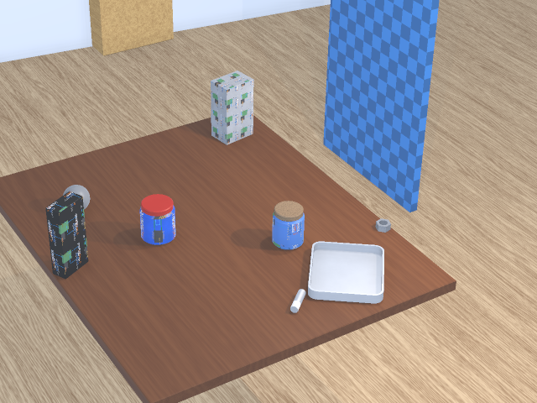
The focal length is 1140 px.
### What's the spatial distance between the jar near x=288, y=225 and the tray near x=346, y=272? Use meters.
0.2m

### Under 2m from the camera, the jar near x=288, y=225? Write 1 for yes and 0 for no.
0

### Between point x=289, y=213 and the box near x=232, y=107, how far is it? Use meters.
0.5m

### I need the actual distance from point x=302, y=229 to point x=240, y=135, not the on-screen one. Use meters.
0.5m

